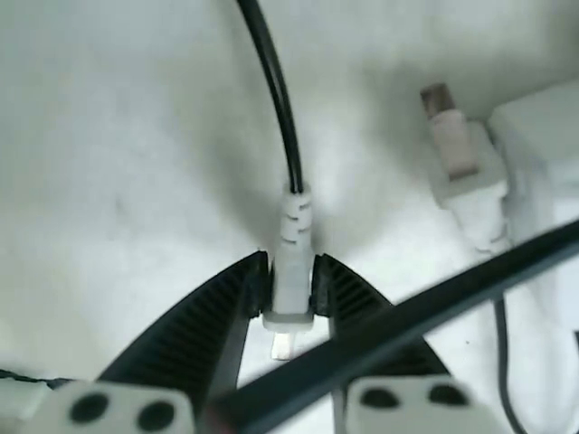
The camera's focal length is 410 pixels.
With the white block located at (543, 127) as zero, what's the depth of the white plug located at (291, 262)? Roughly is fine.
3 cm

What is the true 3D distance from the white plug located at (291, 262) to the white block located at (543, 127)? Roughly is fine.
7 cm

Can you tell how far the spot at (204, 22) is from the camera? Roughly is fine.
10 cm

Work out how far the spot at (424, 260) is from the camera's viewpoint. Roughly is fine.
13 cm

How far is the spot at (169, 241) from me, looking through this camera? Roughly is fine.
13 cm

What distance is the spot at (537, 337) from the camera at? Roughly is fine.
14 cm

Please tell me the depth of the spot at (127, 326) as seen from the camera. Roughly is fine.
15 cm

